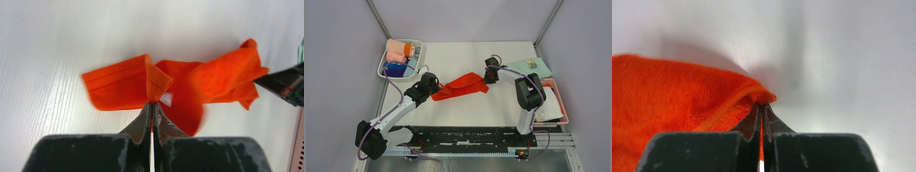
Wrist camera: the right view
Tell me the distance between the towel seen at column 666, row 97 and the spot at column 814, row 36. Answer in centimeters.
14.8 cm
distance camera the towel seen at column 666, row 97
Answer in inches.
5.9 in
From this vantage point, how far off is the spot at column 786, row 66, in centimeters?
13.7 cm
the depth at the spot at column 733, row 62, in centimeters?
14.4 cm
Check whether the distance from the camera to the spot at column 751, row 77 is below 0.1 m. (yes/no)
no
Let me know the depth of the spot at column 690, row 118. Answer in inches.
6.1 in
